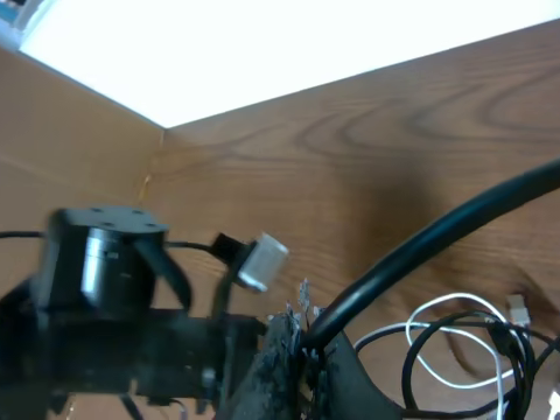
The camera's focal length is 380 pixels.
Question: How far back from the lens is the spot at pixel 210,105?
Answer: approx. 0.836 meters

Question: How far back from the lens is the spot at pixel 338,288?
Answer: approx. 0.482 meters

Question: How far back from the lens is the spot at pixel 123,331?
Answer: approx. 0.250 meters

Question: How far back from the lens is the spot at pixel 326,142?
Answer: approx. 0.586 meters

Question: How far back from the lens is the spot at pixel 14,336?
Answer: approx. 0.225 meters

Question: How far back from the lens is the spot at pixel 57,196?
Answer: approx. 0.858 meters

